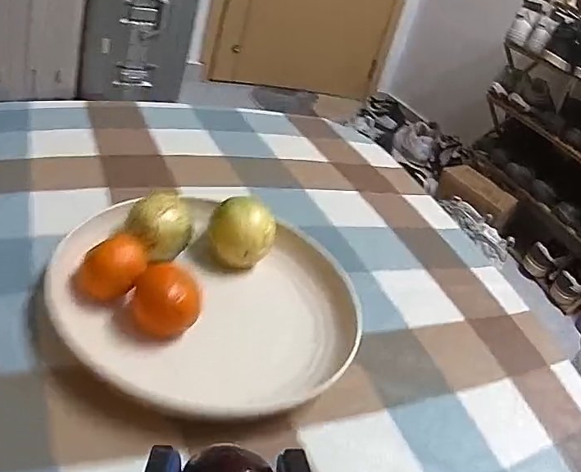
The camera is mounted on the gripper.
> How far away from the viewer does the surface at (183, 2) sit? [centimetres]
Around 180.2 cm.
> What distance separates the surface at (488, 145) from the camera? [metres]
Depth: 1.967 m.
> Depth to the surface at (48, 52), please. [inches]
Roughly 67.2 in.
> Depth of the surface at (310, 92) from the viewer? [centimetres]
Maybe 285.3 cm.
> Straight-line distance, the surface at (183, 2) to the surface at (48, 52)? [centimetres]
It comes to 54.6 cm.
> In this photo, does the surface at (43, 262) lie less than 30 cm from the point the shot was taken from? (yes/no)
No.
